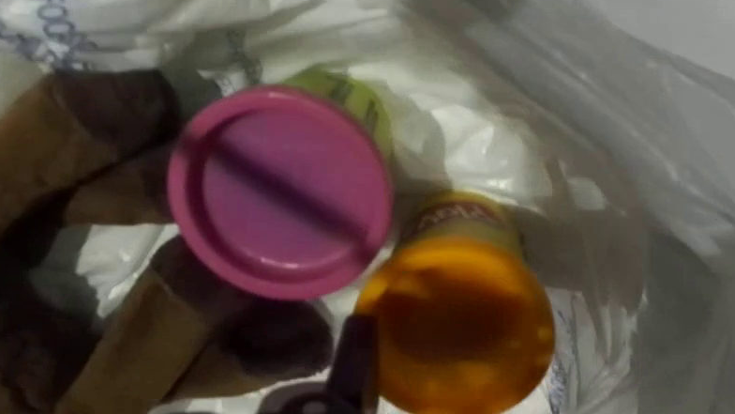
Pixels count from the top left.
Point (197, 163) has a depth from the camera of 16.2 centimetres.
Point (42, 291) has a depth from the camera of 22.9 centimetres.
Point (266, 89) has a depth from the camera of 15.2 centimetres.
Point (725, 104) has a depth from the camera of 18.0 centimetres.
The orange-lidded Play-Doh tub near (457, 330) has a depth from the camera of 16.7 centimetres.
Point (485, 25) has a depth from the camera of 13.6 centimetres.
